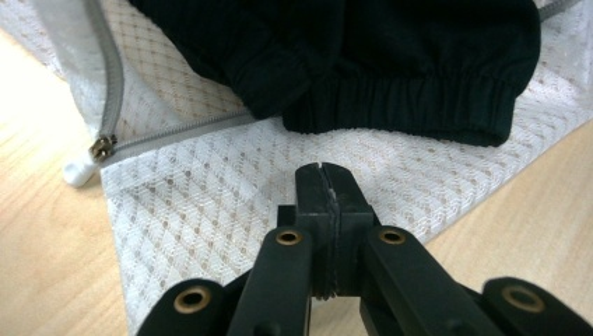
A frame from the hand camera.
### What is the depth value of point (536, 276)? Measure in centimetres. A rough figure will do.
11 cm

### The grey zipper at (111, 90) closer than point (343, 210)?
No

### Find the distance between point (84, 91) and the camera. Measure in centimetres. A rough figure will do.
11 cm

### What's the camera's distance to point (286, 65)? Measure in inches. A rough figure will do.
4 in

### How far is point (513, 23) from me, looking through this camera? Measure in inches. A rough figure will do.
5 in

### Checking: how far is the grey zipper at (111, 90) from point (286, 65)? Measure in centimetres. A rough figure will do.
7 cm

